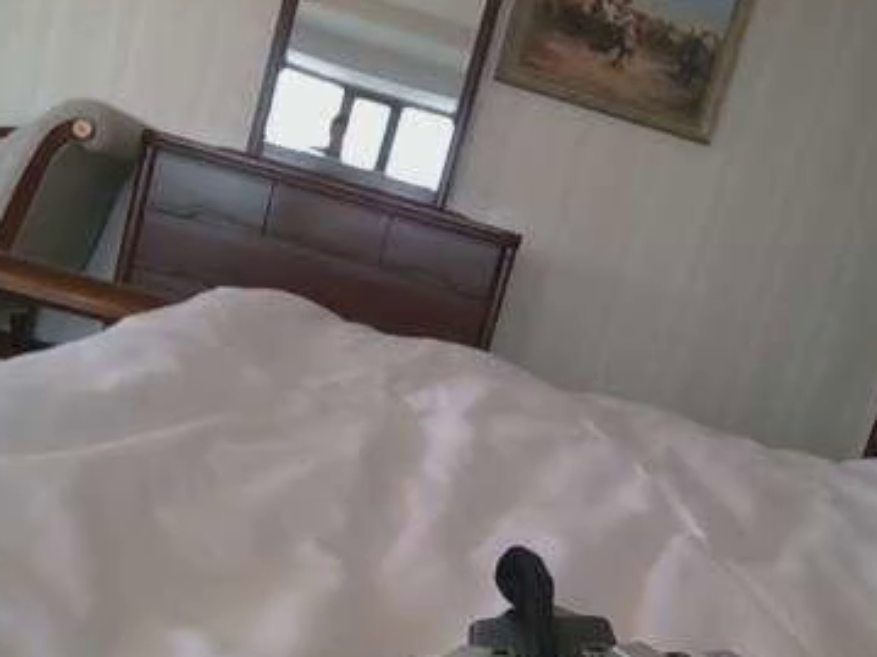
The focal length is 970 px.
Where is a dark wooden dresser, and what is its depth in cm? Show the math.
Pixel: (218, 216)
Edges: (133, 207), (502, 301)
Size in the image = √((502 - 133)² + (301 - 207)²) = 381 px
Real size ≈ 114.0 cm
Distance = focal length · real size / size in the image = 970 · 114.0 / 381 = 290.2 cm
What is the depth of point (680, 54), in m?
3.396
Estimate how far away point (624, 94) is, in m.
3.403
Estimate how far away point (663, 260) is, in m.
3.531
